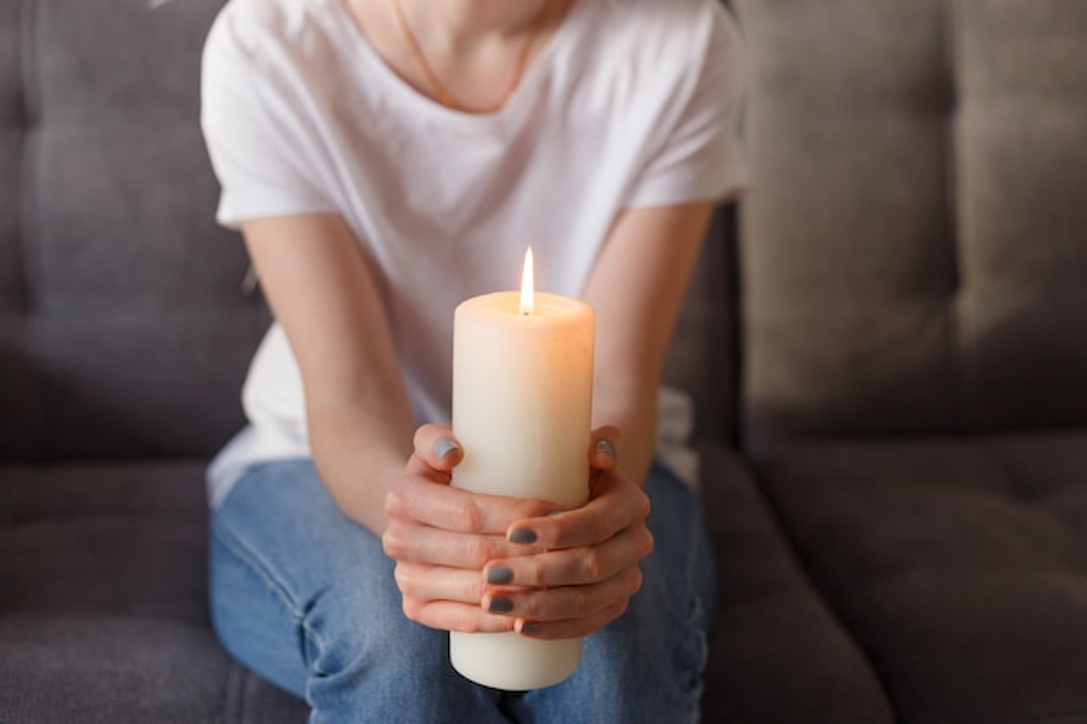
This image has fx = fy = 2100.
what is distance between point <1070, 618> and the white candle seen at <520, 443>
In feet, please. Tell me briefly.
I get 1.7 feet.
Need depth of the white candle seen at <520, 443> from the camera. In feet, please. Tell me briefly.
About 3.5 feet.
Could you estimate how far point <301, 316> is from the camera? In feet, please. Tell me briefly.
Point <301, 316> sits about 4.4 feet away.
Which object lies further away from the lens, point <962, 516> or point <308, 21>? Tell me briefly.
I think point <962, 516>.
